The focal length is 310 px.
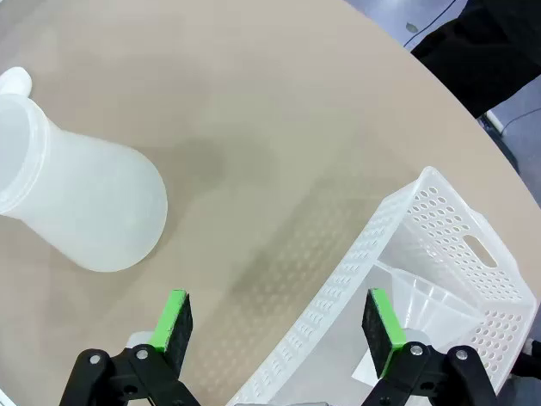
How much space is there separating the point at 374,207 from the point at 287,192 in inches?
3.40

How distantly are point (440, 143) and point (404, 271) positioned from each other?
5.99 inches

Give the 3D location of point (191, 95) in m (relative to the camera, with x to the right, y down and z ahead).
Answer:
(-0.073, -0.099, 0.271)

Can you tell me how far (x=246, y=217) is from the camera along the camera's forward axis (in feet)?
0.87

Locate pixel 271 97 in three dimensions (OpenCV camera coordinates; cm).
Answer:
(0.1, -10.0, 28.5)

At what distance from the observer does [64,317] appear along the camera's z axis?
222 millimetres

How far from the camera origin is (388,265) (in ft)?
0.92

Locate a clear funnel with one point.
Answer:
(432, 300)

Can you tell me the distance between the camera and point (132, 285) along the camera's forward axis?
239mm

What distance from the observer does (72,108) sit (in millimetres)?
249

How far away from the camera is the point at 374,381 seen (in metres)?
0.26

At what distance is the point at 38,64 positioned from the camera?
24.7 cm

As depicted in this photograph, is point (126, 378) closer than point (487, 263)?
Yes

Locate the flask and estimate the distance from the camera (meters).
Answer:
(88,204), 0.134 meters

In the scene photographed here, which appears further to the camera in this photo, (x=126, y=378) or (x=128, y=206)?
(x=128, y=206)

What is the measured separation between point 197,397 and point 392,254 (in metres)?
0.23

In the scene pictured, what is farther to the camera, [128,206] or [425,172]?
[425,172]

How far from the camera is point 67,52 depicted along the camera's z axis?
255 mm

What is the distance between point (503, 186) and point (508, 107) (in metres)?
1.75
